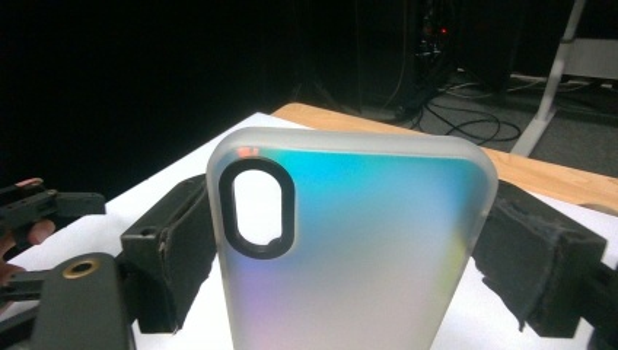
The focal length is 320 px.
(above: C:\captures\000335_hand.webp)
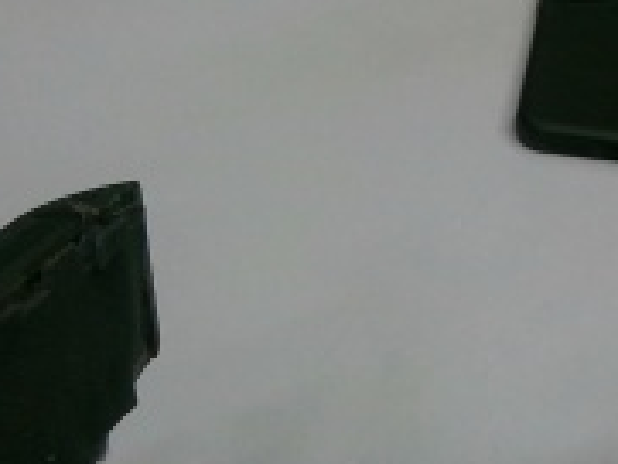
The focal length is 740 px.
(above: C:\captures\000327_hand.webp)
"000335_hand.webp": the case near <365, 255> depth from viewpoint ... 3.3 inches
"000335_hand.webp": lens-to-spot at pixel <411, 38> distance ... 55.2 inches
